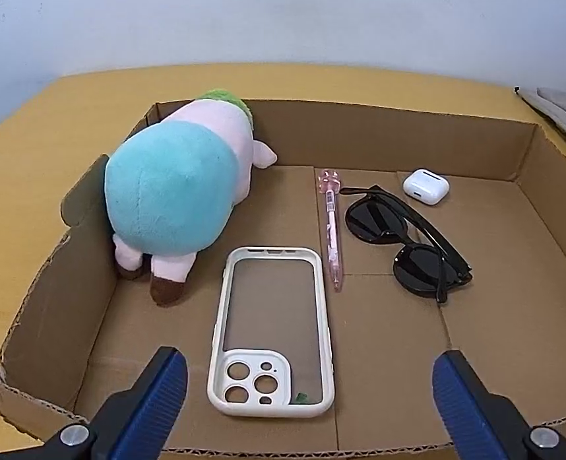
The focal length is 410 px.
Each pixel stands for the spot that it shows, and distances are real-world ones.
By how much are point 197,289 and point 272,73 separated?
579 millimetres

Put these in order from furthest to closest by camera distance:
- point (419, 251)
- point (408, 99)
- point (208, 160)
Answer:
point (408, 99), point (419, 251), point (208, 160)

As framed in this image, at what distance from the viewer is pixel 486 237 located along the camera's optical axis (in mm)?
362

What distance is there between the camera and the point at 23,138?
21.71 inches

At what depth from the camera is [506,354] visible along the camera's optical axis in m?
0.26

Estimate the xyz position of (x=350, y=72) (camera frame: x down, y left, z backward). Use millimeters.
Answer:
(-326, -136, -788)

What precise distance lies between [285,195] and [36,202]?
0.28 m

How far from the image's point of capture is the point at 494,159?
43.2 cm

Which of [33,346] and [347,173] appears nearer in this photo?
[33,346]

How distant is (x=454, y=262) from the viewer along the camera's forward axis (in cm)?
30.3

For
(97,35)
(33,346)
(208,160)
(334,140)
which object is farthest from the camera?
(97,35)

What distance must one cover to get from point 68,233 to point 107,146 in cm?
30.4

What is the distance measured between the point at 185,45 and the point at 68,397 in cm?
77.3

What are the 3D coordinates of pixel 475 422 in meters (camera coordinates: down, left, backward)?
(0.045, -0.044, -0.079)

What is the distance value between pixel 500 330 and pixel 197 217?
240 mm

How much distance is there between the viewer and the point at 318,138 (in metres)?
0.43

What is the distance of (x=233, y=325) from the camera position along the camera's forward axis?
0.914 ft

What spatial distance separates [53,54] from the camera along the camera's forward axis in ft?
2.57

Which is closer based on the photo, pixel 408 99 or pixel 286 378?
pixel 286 378

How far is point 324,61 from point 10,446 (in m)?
0.85

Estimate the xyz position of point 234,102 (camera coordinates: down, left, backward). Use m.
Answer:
(-0.118, 0.046, -0.362)

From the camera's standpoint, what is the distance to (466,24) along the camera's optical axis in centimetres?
75.2

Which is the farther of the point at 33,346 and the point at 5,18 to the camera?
the point at 5,18
